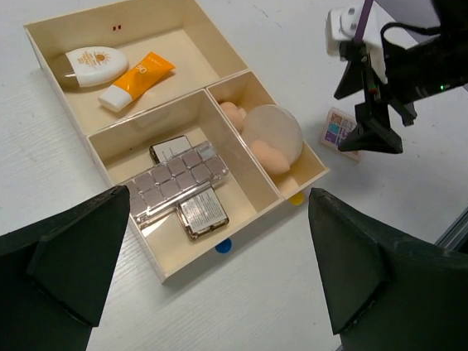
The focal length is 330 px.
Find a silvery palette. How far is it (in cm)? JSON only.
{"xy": [177, 183], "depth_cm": 38.5}
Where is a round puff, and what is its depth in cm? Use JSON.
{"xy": [272, 131], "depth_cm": 41.0}
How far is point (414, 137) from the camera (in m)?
0.55
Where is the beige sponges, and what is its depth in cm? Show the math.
Pixel: (235, 112)
Endpoints: (225, 102), (242, 126)
Span in the image = sqrt((242 - 225)**2 + (126 - 102)**2) = 29 px
Actual span ~ 4.0 cm
Distance = focal length * actual span / span in the image = 330 * 4.0 / 29 = 45.5 cm
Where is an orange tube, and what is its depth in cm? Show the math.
Pixel: (140, 79)
Endpoints: (126, 72), (144, 93)
Span in the image = sqrt((144 - 126)**2 + (93 - 72)**2) = 28 px
Actual span ~ 3.5 cm
Distance = focal length * actual span / span in the image = 330 * 3.5 / 28 = 41.2 cm
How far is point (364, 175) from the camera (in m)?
0.49
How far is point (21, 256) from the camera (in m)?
0.07
